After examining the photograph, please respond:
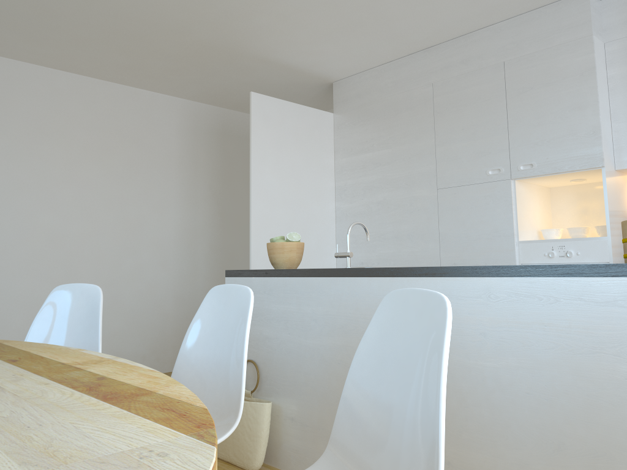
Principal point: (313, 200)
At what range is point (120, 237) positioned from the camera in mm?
4952

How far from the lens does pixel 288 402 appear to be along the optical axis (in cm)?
259

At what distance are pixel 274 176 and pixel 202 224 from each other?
1399mm

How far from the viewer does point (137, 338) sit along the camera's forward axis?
16.3ft

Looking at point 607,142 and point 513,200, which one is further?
point 513,200

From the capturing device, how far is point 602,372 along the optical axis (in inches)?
63.0

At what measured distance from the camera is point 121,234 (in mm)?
4959

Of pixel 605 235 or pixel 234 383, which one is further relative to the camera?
pixel 605 235

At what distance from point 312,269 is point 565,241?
1.88 metres

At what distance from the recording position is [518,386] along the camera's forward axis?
178cm

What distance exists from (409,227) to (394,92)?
1154 millimetres

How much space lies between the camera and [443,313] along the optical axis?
1069 mm

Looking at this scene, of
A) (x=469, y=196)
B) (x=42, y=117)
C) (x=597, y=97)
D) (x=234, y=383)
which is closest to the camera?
(x=234, y=383)

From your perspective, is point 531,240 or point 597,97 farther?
point 531,240

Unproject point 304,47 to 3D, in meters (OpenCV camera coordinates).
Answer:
(-0.07, -1.22, 4.31)

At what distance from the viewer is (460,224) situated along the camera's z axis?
402 cm

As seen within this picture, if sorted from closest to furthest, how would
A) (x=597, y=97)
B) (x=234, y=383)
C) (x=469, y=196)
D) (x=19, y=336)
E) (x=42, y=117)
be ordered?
1. (x=234, y=383)
2. (x=597, y=97)
3. (x=469, y=196)
4. (x=19, y=336)
5. (x=42, y=117)

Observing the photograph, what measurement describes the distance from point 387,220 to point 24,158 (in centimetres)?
304

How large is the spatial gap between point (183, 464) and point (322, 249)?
4.20m

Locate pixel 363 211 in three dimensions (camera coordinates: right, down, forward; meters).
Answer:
(0.44, 0.09, 4.73)

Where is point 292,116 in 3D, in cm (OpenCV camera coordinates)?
(-18, -73, 472)

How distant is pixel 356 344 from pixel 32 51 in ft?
11.9

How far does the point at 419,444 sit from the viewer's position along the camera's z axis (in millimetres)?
1023
